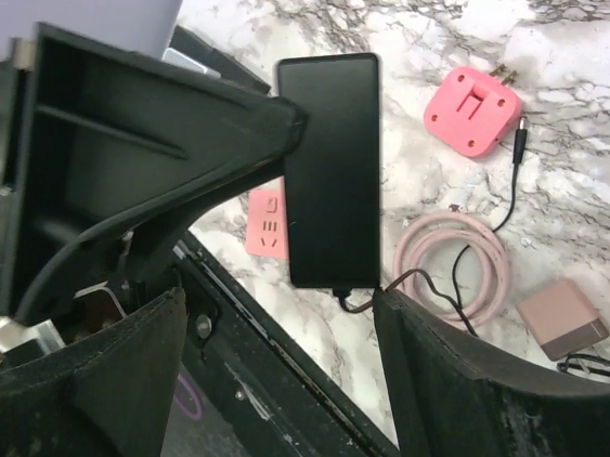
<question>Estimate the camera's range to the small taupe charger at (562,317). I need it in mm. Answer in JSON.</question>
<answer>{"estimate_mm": 285}</answer>
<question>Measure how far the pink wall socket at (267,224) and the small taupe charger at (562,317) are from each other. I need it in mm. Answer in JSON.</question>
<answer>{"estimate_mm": 237}</answer>
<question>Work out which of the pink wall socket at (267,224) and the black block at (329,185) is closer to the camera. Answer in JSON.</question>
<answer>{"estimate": "black block"}</answer>
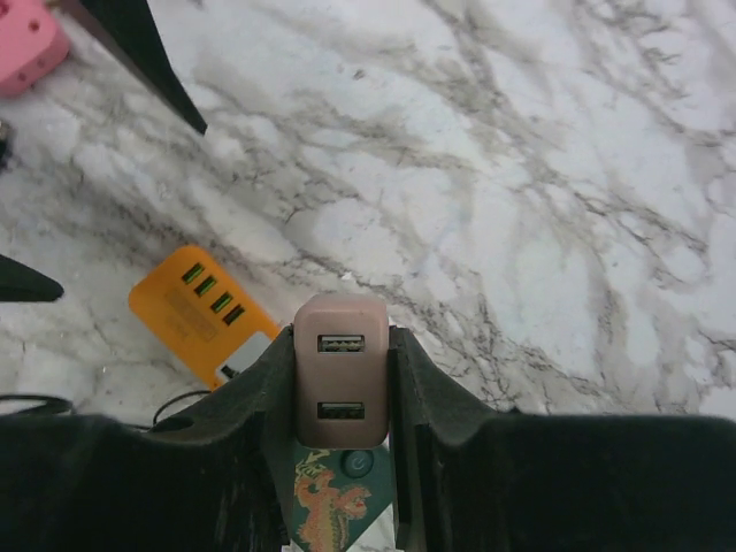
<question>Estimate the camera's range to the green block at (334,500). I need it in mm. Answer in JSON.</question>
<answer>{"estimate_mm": 198}</answer>
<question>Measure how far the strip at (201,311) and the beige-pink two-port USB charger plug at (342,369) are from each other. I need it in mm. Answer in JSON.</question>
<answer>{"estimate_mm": 151}</answer>
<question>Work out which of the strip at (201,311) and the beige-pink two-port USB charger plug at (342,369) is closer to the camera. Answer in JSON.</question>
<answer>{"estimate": "beige-pink two-port USB charger plug"}</answer>
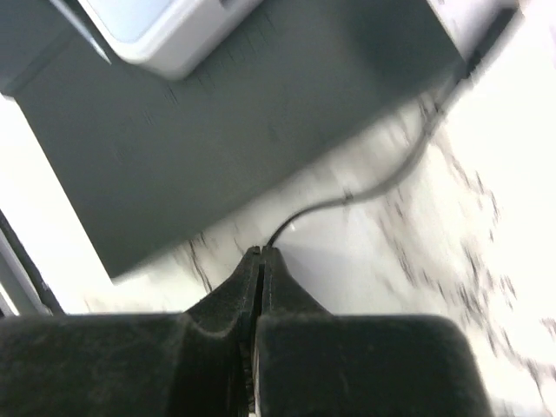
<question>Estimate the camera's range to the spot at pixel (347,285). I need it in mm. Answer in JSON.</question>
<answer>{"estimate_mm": 143}</answer>
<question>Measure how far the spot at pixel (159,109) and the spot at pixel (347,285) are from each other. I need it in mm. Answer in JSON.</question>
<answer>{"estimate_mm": 103}</answer>
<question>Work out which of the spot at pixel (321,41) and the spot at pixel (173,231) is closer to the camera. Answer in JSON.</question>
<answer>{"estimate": "spot at pixel (321,41)"}</answer>
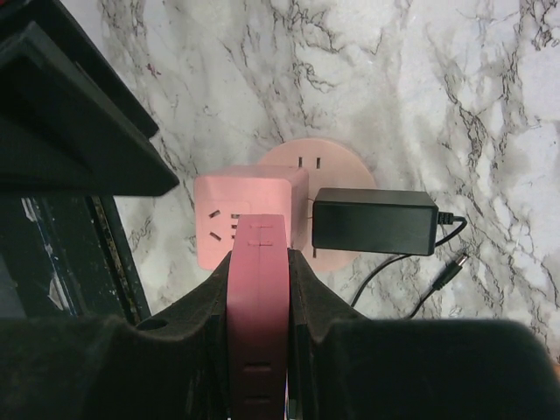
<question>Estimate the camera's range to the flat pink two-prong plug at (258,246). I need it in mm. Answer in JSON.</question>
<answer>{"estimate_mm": 106}</answer>
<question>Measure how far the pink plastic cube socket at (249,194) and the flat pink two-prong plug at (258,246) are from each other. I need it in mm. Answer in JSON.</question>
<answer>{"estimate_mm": 91}</answer>
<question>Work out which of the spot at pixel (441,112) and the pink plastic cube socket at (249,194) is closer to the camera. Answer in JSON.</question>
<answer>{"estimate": "pink plastic cube socket at (249,194)"}</answer>
